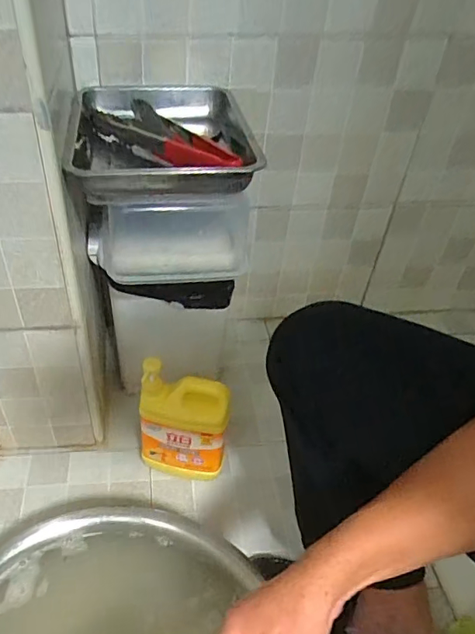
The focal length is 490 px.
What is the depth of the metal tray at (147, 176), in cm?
75.5
